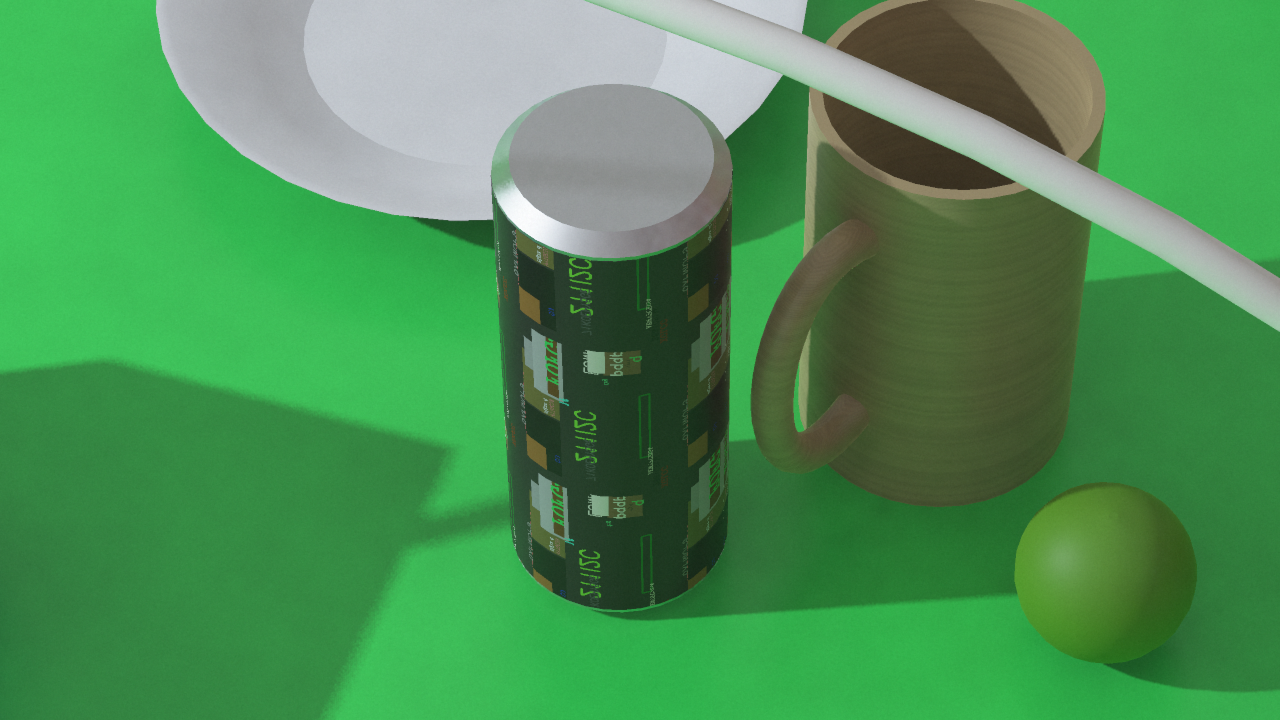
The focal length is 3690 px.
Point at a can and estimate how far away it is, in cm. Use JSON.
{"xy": [615, 342], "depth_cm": 81.4}
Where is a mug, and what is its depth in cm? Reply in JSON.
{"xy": [934, 271], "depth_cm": 84.9}
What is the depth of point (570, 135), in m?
0.812
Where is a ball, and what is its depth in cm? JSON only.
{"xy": [1105, 572], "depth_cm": 85.2}
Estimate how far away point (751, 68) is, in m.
0.988
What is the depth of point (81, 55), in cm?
102.1
